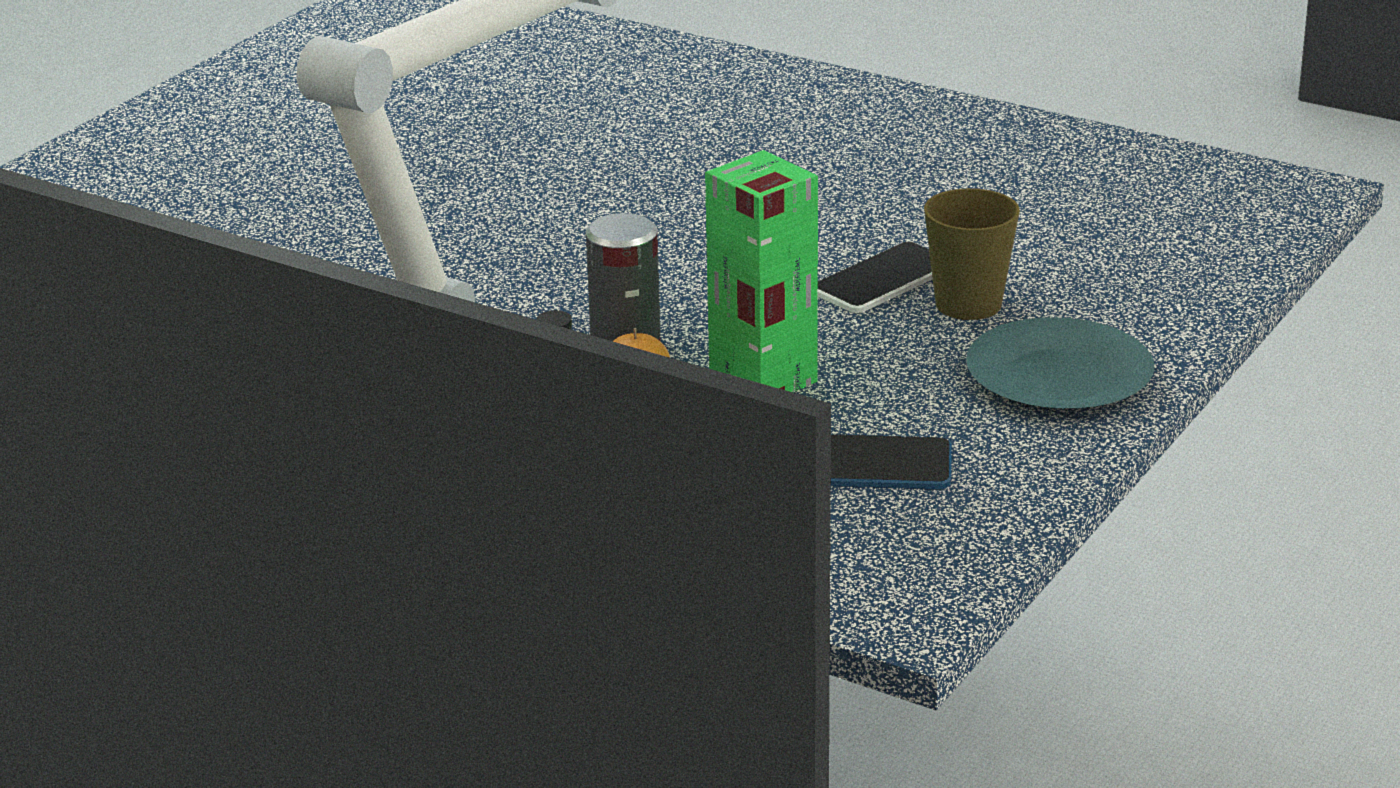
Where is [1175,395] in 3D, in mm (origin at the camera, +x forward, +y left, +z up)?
(2424, -429, -1)

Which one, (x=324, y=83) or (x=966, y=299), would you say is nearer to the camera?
(x=324, y=83)

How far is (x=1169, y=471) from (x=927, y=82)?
54.09 inches

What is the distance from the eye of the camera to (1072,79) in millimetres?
4860

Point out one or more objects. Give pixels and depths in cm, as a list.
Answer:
- phone (890, 462): 231.7 cm

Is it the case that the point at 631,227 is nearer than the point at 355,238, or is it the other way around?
the point at 631,227

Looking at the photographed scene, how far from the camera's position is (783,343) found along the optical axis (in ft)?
7.898

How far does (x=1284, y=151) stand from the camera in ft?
15.013

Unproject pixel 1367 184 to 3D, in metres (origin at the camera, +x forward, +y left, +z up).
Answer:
(2.796, -0.694, 0.218)

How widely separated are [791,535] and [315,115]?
4.512ft

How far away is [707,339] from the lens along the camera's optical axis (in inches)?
99.70

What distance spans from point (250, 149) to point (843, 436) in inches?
35.11

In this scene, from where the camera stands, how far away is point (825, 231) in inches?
107.30

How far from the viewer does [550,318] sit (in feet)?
7.475

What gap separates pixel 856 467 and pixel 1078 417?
22.3 cm

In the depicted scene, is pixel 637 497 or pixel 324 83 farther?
pixel 324 83

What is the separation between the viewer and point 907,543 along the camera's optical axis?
2.221 meters

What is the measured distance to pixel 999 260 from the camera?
2.524m
